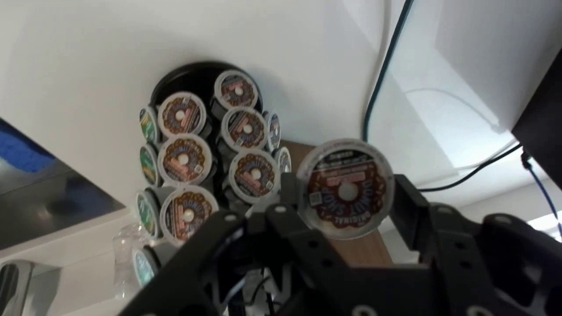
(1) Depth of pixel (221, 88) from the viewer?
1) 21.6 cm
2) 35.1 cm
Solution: 2
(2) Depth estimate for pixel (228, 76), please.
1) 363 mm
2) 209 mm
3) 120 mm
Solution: 1
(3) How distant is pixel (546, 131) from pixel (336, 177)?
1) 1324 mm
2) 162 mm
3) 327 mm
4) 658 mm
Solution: 4
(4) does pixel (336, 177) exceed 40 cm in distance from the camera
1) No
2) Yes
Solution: 1
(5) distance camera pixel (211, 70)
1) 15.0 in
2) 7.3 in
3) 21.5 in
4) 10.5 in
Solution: 1
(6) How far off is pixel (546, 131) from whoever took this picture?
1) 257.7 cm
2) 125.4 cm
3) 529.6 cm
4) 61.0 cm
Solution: 4
